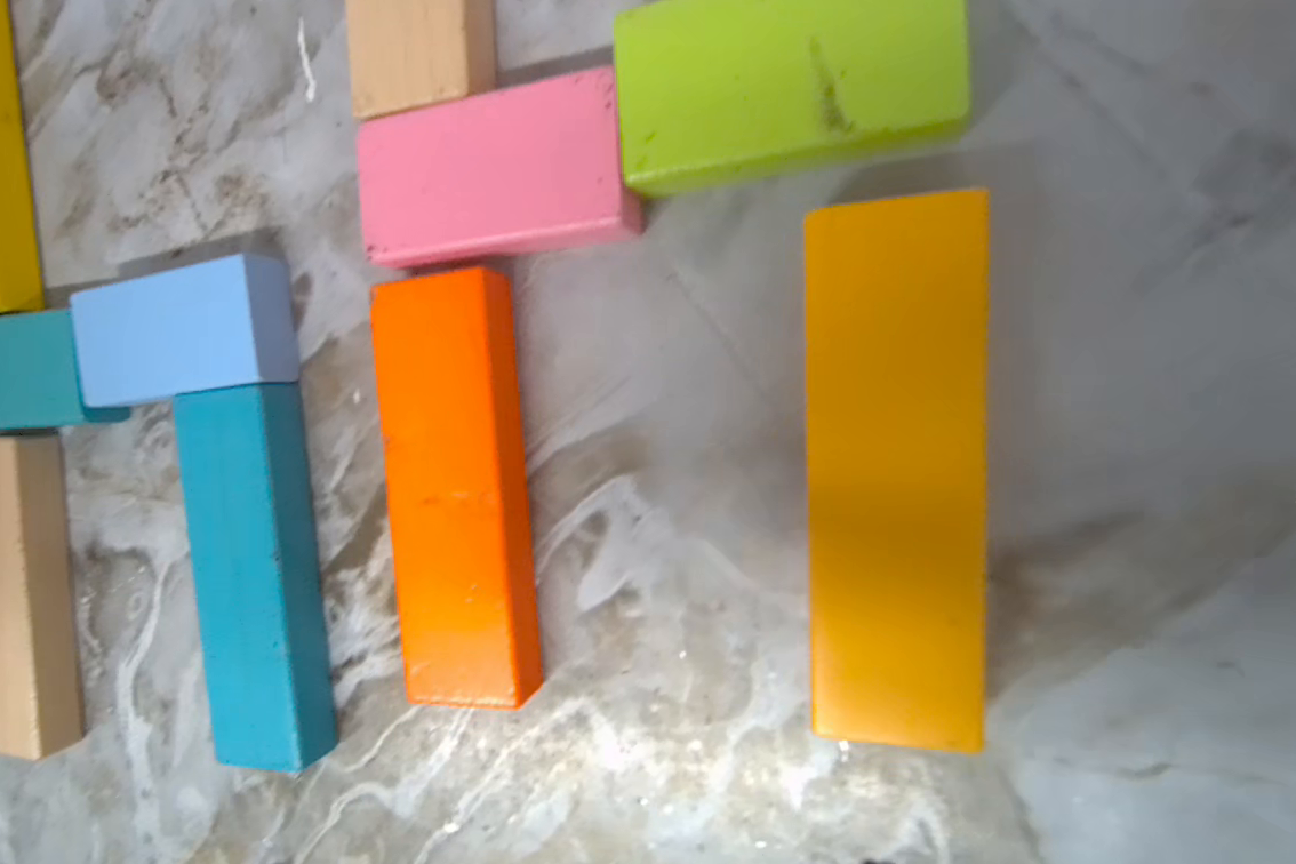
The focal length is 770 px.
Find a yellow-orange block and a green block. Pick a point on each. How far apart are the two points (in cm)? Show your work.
Yellow-orange block: at (896, 254), depth ≈ 13.4 cm
Green block: at (797, 68), depth ≈ 13.6 cm
Difference in the image plane ≈ 3.6 cm
Depth difference = 13.6 - 13.4 = 0.2 cm
Distance = √(difference in the image plane² + depth difference²) = √(3.6² + 0.2²) = 3.6 cm
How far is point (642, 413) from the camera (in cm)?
16.7
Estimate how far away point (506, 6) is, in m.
0.170
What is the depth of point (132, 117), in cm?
20.9
